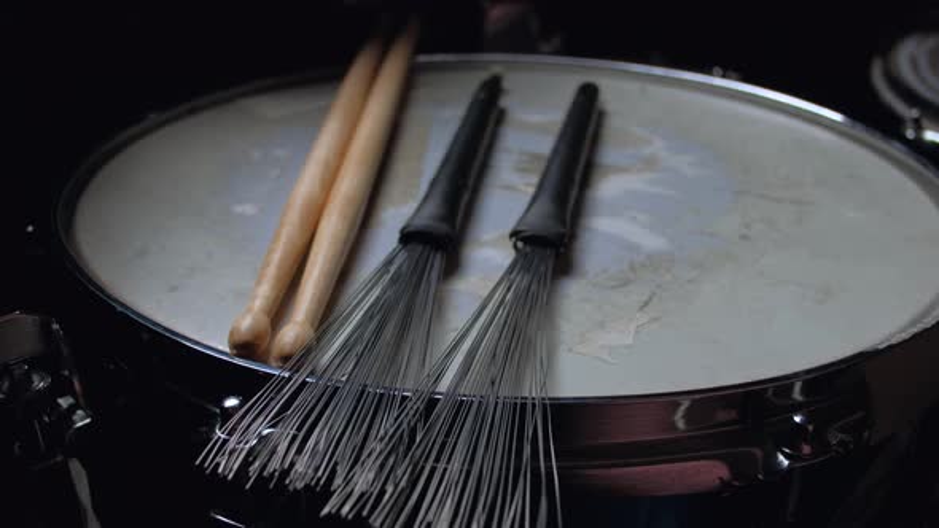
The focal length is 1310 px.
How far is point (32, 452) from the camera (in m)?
0.456
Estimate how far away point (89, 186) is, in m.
0.568
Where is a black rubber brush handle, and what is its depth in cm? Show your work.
Pixel: (457, 170)
Edges: (425, 240), (498, 77)
Size in pixels = sqrt((498 - 425)^2 + (240 - 77)^2) = 179 px
Real size: about 7.4 cm
Depth = focal length * real size / size in pixels = 1310 * 7.4 / 179 = 54.2 cm
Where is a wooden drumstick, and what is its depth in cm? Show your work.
Pixel: (346, 199)
Edges: (279, 364), (413, 21)
Size in pixels = sqrt((413 - 279)^2 + (364 - 21)^2) = 368 px
Real size: about 14.8 cm
Depth = focal length * real size / size in pixels = 1310 * 14.8 / 368 = 52.7 cm
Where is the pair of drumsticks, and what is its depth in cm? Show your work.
Pixel: (327, 202)
Edges: (260, 358), (413, 21)
Size in pixels = sqrt((413 - 260)^2 + (358 - 21)^2) = 370 px
Real size: about 15.0 cm
Depth = focal length * real size / size in pixels = 1310 * 15.0 / 370 = 53.1 cm
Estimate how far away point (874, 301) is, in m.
0.484
